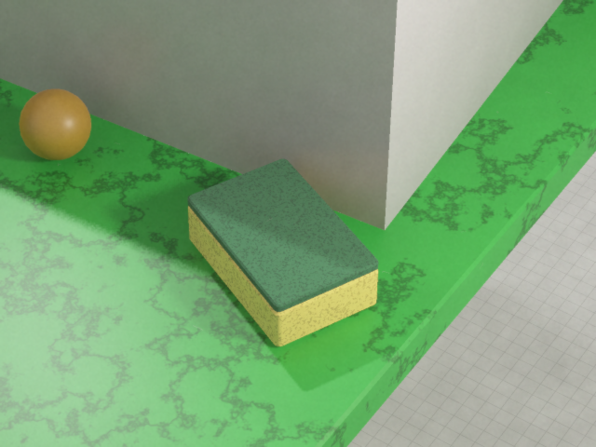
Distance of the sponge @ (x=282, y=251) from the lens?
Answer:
Around 91.8cm.
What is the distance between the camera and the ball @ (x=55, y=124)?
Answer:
Around 99.2cm.
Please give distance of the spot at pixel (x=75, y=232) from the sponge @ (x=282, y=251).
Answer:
Around 13.5cm.
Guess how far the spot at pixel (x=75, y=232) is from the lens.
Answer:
Around 97.7cm.
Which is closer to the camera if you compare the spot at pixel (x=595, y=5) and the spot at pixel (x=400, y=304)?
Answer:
The spot at pixel (x=400, y=304).
